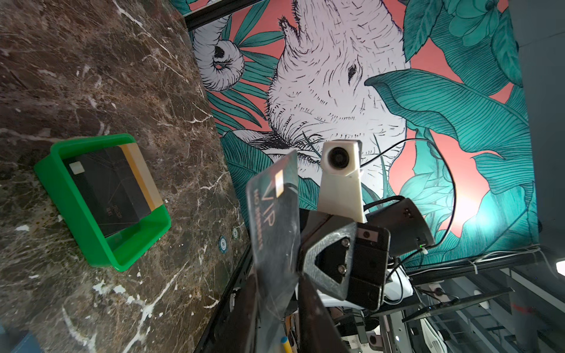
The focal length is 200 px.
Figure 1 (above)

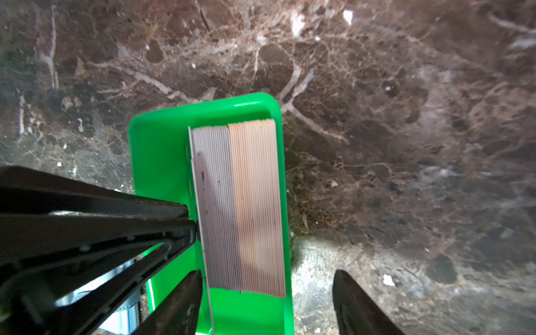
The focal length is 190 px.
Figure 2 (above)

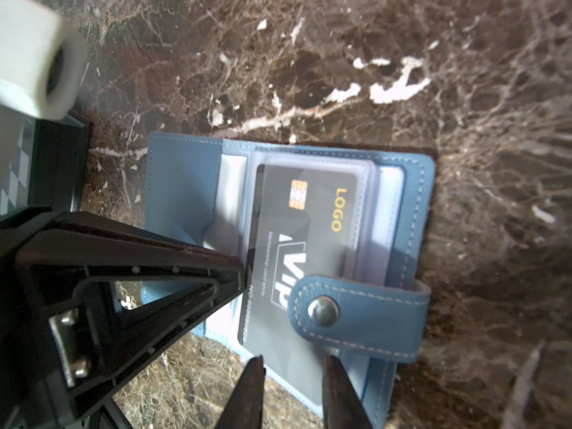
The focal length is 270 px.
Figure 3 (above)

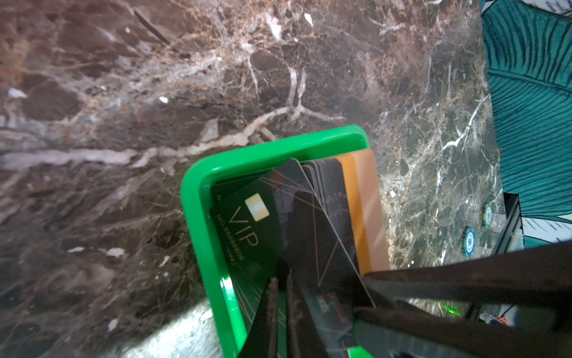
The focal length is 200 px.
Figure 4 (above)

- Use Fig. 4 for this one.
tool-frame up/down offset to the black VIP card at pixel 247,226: Up: 2.3 centimetres
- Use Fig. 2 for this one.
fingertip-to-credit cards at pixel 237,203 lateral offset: Left: 1.4 centimetres
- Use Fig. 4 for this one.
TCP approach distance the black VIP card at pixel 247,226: 1.5 centimetres
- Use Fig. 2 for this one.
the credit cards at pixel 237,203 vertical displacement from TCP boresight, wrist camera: Up: 3.0 centimetres
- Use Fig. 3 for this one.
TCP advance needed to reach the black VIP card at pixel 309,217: 3.9 centimetres
